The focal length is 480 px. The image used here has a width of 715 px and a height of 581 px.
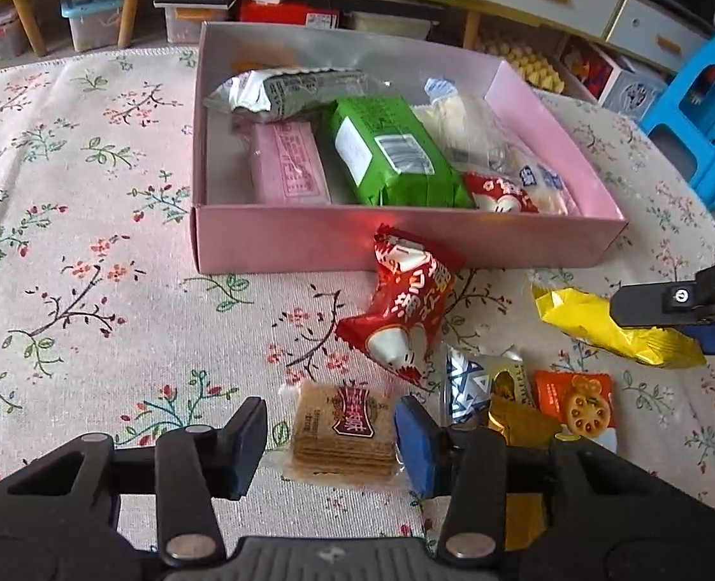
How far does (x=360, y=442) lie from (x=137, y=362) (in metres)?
0.105

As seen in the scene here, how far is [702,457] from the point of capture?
219mm

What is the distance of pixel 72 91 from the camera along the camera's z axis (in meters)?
0.280

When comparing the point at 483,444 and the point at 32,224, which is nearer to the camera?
the point at 483,444

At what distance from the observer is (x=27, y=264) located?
197 millimetres

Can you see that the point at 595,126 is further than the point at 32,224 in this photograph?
Yes

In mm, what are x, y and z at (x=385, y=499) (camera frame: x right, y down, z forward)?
(12, 82, 173)

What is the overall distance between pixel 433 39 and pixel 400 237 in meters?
1.178

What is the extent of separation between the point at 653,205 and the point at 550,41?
1287 mm

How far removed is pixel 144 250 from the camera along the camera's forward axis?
217mm

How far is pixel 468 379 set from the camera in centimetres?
19.9

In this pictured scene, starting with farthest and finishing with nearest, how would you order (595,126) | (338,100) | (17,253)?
1. (595,126)
2. (338,100)
3. (17,253)

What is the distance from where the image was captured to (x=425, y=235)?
225 mm

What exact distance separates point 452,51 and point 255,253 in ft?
0.844

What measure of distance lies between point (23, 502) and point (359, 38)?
35.5 centimetres

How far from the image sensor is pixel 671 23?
39.66 inches

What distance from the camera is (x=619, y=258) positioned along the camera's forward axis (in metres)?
0.305

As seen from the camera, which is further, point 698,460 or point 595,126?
point 595,126

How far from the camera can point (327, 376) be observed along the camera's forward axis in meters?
0.200

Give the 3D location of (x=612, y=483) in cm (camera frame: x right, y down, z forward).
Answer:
(5.0, 3.7, 7.7)

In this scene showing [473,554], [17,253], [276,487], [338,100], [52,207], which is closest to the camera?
[473,554]

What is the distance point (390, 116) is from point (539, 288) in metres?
0.130

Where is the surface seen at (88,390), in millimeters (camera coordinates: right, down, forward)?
(-111, 41, 171)
